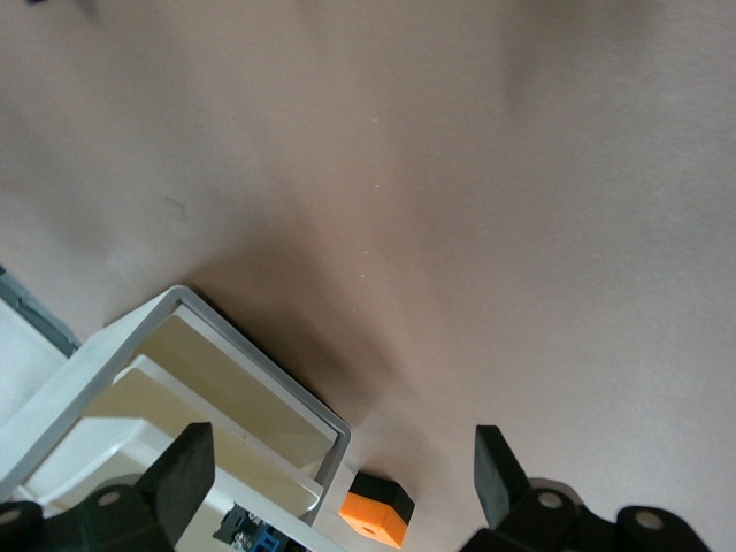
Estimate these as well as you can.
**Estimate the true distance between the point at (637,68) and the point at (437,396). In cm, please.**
I get 31 centimeters.

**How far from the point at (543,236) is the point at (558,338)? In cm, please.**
Roughly 9 centimeters.

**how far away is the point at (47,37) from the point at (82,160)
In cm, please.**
About 11 centimeters.

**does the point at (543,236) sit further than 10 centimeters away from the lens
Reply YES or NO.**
YES

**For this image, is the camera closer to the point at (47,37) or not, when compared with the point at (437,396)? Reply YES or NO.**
YES

